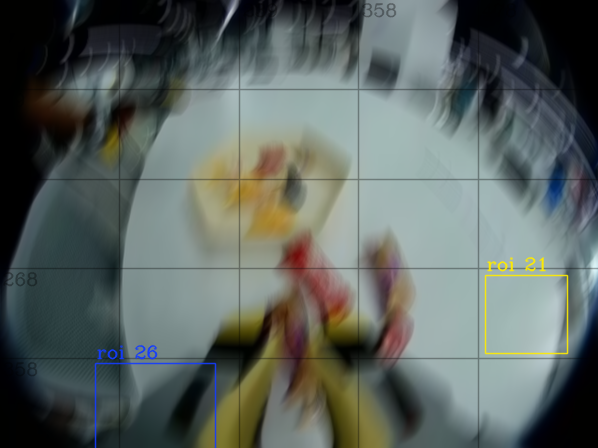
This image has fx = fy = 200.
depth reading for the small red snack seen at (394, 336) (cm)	14.7
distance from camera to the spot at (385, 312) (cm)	16.4
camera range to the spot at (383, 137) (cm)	39.3
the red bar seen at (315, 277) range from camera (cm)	18.2
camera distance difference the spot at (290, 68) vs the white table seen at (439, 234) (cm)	73.8
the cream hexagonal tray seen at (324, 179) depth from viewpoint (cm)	27.3
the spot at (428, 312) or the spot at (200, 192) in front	spot at (428, 312)
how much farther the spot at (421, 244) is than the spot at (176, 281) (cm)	4.1
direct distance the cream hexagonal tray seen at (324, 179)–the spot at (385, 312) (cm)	19.2
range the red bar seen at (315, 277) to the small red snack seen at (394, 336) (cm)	9.9
